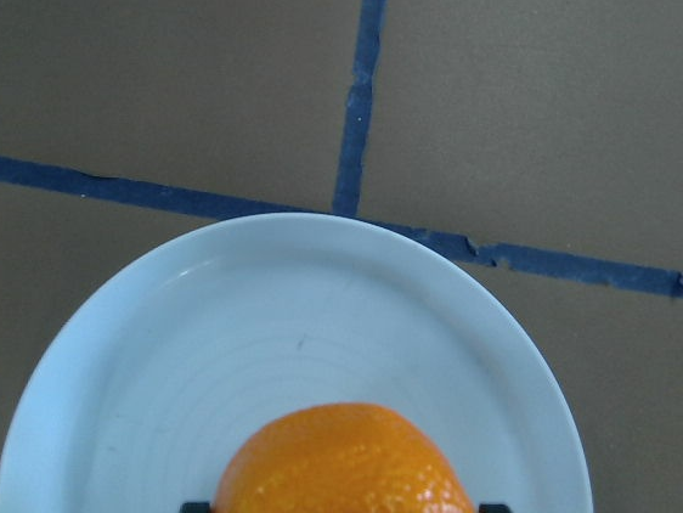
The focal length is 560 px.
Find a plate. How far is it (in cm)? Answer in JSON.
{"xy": [208, 330], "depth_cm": 21.3}
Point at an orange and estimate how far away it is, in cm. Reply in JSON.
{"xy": [344, 466], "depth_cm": 13.9}
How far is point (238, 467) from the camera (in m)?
0.152
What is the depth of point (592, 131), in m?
0.230
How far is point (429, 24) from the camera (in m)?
0.240
